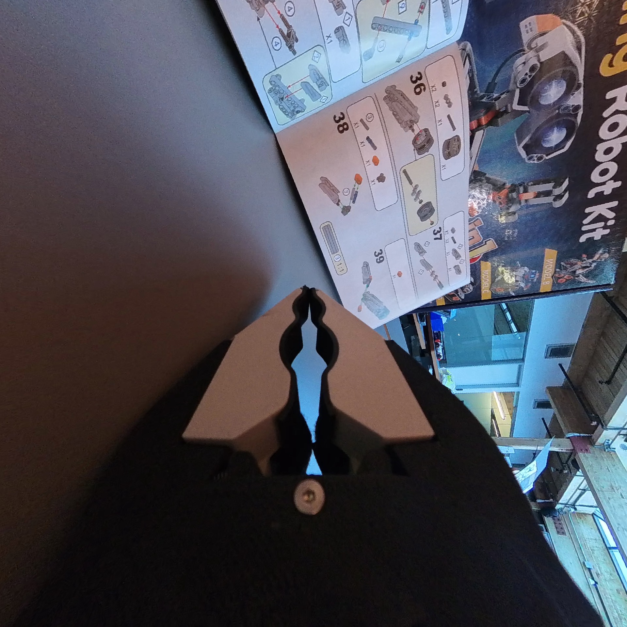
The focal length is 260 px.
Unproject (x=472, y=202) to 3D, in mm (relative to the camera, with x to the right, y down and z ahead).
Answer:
(130, -91, 214)

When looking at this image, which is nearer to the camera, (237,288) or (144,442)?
(144,442)

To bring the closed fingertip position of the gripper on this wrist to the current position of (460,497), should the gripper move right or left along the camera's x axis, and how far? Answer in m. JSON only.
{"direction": "right", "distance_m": 0.031}

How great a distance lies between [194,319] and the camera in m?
0.095

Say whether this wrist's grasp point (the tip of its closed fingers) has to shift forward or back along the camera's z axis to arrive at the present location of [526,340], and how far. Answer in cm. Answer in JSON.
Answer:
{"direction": "forward", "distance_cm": 461.8}

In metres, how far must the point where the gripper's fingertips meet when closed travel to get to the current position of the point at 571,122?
0.205

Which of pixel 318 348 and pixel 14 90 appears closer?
pixel 14 90

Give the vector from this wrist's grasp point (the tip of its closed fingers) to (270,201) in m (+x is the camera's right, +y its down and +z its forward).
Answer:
(-0.024, -0.054, 0.005)

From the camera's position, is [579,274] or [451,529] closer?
[451,529]

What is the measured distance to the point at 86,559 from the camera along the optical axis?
0.046 meters

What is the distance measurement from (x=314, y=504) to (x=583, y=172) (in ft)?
0.889

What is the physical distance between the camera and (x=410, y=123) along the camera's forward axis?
6.88 inches

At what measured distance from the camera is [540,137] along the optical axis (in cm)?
18.0

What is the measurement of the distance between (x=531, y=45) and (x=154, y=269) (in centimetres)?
24.2

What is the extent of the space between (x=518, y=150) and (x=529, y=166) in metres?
0.015

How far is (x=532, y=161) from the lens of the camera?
0.622 ft

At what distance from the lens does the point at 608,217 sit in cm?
19.9

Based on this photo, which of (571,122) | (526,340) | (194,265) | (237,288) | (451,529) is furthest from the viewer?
(526,340)

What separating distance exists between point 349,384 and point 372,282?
168 millimetres

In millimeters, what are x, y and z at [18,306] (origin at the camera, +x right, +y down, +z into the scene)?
(-62, -1, 55)

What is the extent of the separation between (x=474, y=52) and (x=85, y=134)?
0.217 meters

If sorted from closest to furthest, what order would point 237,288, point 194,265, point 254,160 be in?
point 194,265 < point 237,288 < point 254,160

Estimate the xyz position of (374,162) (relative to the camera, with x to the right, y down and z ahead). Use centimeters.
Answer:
(4.3, -10.5, 18.3)

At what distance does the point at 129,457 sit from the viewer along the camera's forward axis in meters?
0.060

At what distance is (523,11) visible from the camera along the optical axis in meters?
0.149

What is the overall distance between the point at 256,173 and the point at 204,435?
138mm

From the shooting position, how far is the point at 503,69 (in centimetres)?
16.5
